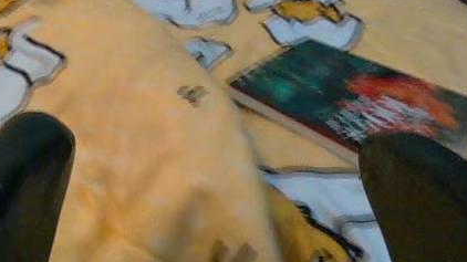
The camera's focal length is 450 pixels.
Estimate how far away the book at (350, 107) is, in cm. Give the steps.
True span ≈ 20.6 cm
Edge pixels: (246, 69), (462, 148)
Span in the image = √((462 − 246)² + (148 − 69)²) = 230 px
Depth = focal length × true span / span in the image = 450 × 20.6 / 230 = 40.3 cm
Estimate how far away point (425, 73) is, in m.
0.465
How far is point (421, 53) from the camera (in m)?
0.502
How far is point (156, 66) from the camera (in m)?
0.416
